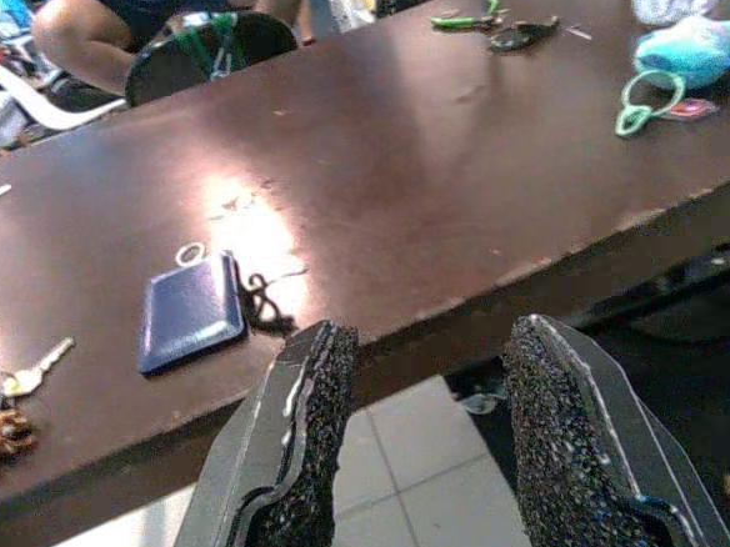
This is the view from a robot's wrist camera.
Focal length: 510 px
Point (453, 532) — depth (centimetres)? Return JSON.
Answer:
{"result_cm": 84.1}
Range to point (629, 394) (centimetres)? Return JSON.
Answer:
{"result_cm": 7.6}
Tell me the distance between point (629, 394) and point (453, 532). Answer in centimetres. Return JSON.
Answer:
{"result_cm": 87.5}
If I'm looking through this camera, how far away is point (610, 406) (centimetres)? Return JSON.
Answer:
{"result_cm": 7.4}
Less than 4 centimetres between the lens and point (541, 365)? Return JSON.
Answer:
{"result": false}
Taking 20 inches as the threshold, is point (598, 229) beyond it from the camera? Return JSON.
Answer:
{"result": false}
